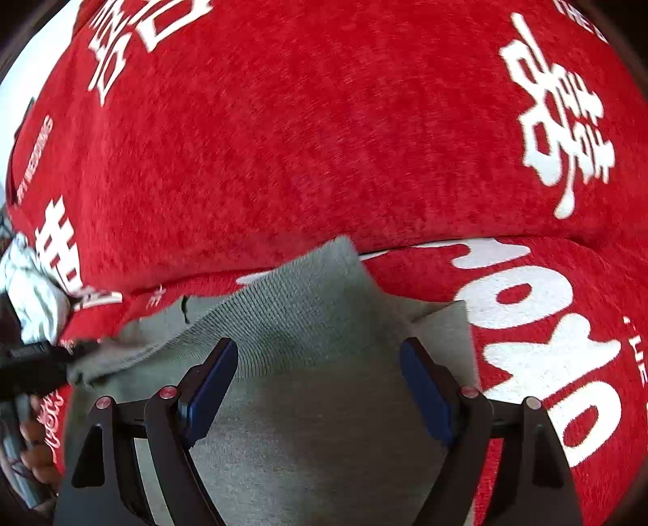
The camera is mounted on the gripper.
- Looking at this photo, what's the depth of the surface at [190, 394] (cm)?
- In this image, the depth of the surface at [190, 394] is roughly 7.1 cm.
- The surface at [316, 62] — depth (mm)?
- The distance between the lens and the surface at [316, 62] is 129 mm.
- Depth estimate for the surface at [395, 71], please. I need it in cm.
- The distance between the lens and the surface at [395, 71] is 12.3 cm.
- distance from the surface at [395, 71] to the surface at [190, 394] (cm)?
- From the surface at [395, 71] to the surface at [190, 394] it is 21.6 cm.
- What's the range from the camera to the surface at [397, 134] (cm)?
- The distance from the camera to the surface at [397, 134] is 14.8 cm.
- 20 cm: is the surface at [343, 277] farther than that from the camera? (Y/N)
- N.
